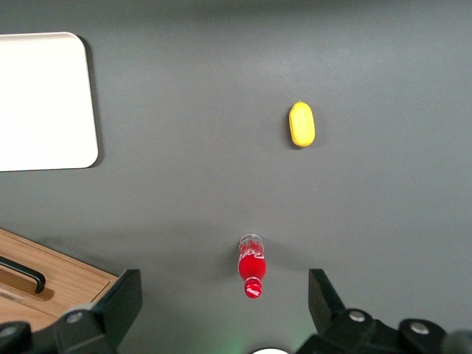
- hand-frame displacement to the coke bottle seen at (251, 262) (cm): right 3.0, down 14.5, forward 34.2
